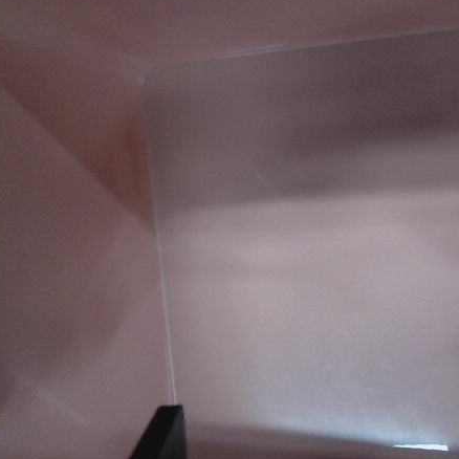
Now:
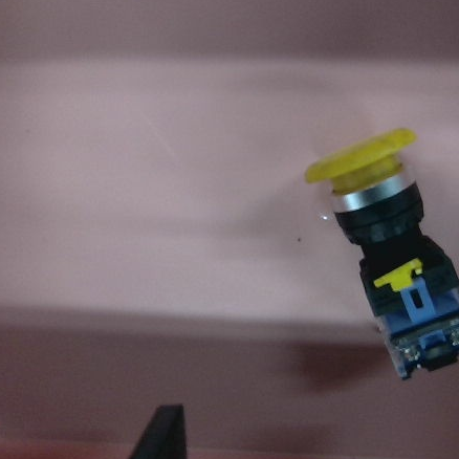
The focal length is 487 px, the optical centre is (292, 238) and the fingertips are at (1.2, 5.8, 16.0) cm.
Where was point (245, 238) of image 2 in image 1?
[447, 363]
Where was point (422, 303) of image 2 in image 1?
out of view
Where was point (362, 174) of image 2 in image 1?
out of view
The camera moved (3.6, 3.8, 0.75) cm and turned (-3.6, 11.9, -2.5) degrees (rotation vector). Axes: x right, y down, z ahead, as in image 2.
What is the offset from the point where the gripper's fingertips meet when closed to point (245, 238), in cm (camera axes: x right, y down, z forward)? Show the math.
Same point in image 1: (447, 363)
Lens distortion: small
Without the rotation = (447, 363) rotated by (3.6, -11.9, 2.5) degrees = (335, 330)
Shift in y = 330 - 238 = 92 px
Pixels from centre = 330 - 238 = 92 px
Depth = (focal length * move down - pixels from centre * move ahead) / shift = (487 * 3.8 - 92 * 0.75) / 92 = (1850.6 - 69) / 92 = 1781.6 / 92 = 19.4 cm
Right of the camera = (x - centre x) * depth / focal length = (245 - 292) * 19.4 / 487 = -1.9 cm
Down from the camera = (y - centre y) * depth / focal length = (238 - 238) * 19.4 / 487 = 0.0 cm
Offset = (right, down, depth) - fingertips = (-1.9, 0.0, 19.4) - (1.2, 5.8, 16.0) = (-3.1, -5.8, 3.4) cm
Would the fingertips close on that exact spot? no
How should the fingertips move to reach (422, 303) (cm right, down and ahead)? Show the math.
Same point in image 1: out of view, so can't triangulate
Depth by eye: about 15.3 cm
Right of the camera = (x - centre x) * depth / focal length = (422 - 292) * 15.3 / 487 = 4.1 cm
Down from the camera = (y - centre y) * depth / focal length = (303 - 238) * 15.3 / 487 = 2.0 cm
Offset = (right, down, depth) - fingertips = (4.1, 2.0, 15.3) - (1.2, 5.8, 16.0) = (2.9, -3.8, -0.7) cm
Would the fingertips close on that exact spot? no
